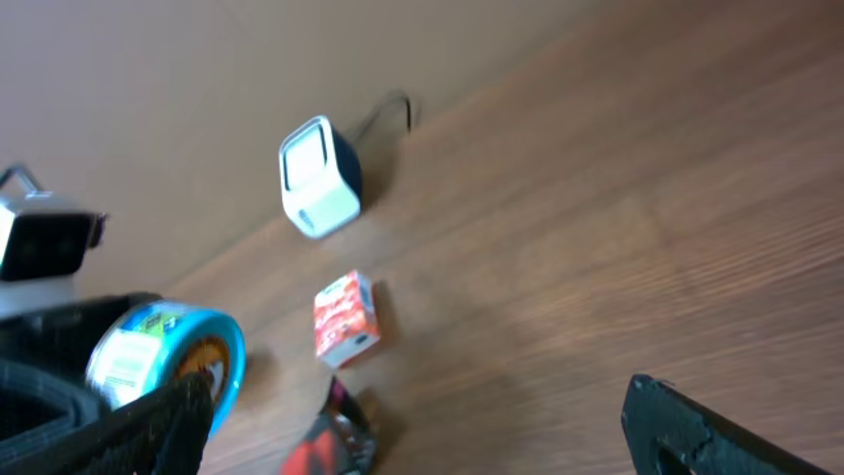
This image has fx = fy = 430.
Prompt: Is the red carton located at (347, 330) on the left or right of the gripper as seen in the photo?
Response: Hmm, left.

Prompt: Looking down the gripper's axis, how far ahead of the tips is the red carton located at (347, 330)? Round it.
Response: 0.21 m from the fingertips.

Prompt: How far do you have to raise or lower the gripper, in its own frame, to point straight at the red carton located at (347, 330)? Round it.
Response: Shift 0.14 m down.

